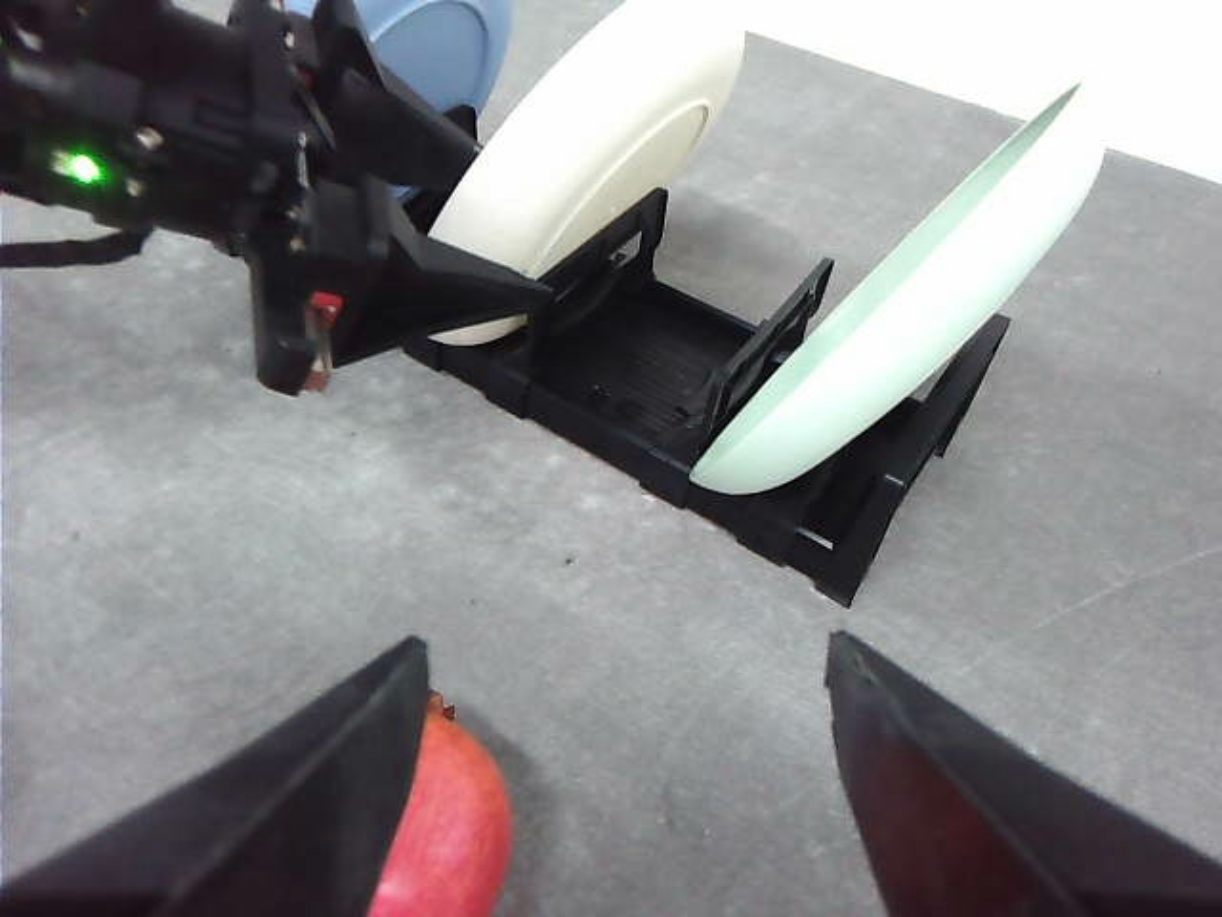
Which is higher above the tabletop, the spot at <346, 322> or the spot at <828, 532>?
The spot at <346, 322>
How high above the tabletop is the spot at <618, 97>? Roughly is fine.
16 cm
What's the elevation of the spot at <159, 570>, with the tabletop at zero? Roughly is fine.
0 cm
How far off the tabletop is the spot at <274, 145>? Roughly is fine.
18 cm
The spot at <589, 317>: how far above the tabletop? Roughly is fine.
2 cm
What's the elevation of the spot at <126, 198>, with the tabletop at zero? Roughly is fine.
17 cm
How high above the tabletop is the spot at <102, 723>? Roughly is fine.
0 cm
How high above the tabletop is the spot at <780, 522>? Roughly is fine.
2 cm
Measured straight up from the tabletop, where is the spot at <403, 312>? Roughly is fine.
12 cm
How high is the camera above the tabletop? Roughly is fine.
31 cm
